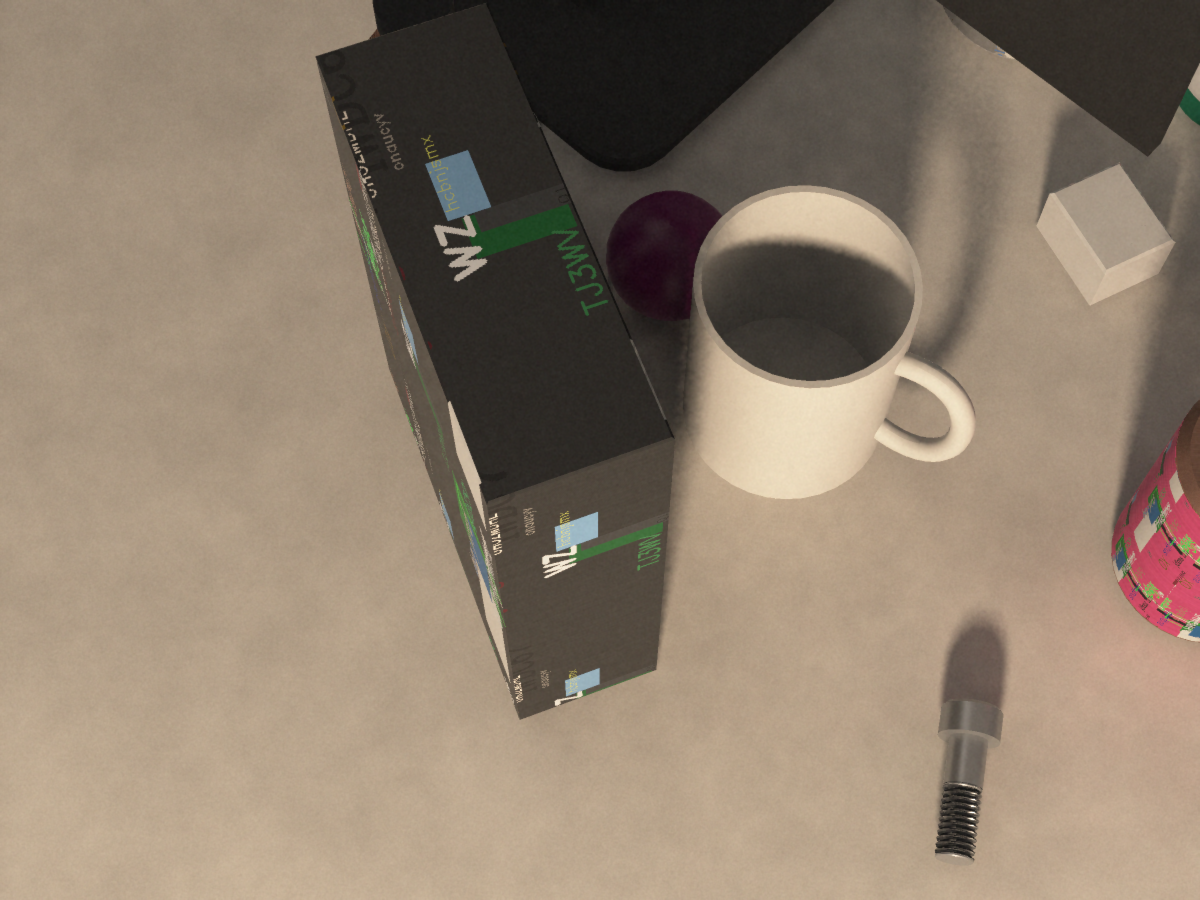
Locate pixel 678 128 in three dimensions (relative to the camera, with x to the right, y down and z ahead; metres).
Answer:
(0.036, -0.148, 0.896)

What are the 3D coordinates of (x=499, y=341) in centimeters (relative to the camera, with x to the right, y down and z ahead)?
(-3.1, -3.3, 59.7)

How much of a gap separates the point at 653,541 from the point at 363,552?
203 millimetres

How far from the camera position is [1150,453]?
0.841 metres

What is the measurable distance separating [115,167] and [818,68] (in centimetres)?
33.2

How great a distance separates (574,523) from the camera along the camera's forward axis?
617 millimetres

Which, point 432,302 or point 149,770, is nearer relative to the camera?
point 432,302

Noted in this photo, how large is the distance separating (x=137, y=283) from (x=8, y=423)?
8.5cm

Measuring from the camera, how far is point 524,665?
0.731 metres

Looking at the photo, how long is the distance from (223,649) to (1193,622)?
397 mm

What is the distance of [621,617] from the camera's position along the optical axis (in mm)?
722

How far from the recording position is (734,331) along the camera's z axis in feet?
2.824

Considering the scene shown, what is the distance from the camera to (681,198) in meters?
0.832

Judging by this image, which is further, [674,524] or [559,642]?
[674,524]

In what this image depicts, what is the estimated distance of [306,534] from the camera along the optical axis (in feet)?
2.716

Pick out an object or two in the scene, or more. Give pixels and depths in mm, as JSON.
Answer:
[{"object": "box", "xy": [507, 355], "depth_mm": 595}, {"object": "bolt", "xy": [964, 774], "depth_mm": 766}]

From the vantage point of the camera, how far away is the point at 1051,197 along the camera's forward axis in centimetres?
85.8

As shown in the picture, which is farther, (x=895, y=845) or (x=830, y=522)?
(x=830, y=522)
